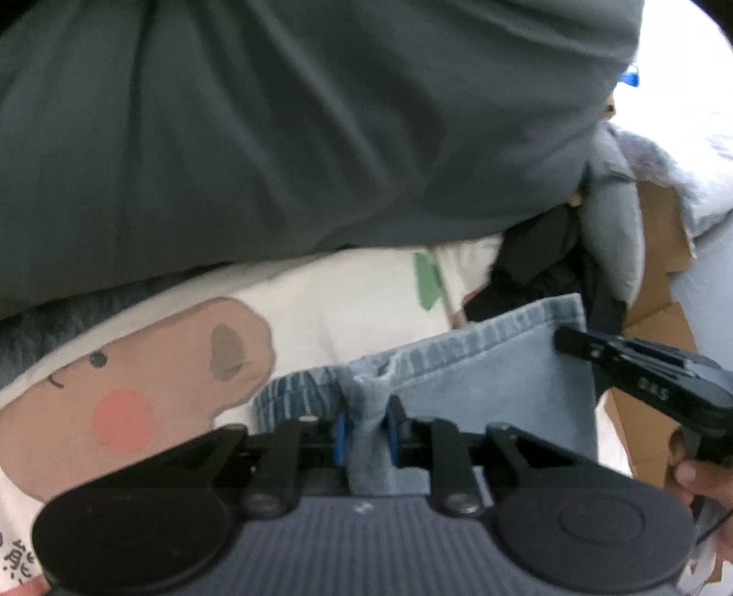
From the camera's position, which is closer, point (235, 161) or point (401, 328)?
point (235, 161)

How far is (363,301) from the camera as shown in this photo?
261 mm

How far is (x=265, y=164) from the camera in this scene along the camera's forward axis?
0.486 ft

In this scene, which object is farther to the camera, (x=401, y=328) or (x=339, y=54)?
(x=401, y=328)

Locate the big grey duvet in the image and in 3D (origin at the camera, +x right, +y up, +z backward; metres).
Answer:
(298, 128), at (-0.035, 0.087, -0.142)

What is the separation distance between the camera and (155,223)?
133 millimetres

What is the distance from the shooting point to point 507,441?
0.08 m

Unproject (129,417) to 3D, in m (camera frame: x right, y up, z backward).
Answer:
(-0.128, -0.055, -0.140)

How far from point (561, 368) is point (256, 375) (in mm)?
205

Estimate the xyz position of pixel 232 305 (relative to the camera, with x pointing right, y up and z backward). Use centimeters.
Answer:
(-8.8, 0.5, -20.3)

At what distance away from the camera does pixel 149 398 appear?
0.15m

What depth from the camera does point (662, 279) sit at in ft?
1.50

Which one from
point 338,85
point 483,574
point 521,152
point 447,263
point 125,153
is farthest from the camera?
point 447,263

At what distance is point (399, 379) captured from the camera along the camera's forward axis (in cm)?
16.9

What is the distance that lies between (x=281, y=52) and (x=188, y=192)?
74mm

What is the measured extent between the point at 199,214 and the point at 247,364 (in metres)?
0.09

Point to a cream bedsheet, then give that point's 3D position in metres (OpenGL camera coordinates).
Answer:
(347, 284), at (-0.018, 0.022, -0.260)

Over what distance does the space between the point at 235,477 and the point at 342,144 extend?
159 mm

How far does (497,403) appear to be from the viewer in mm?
190
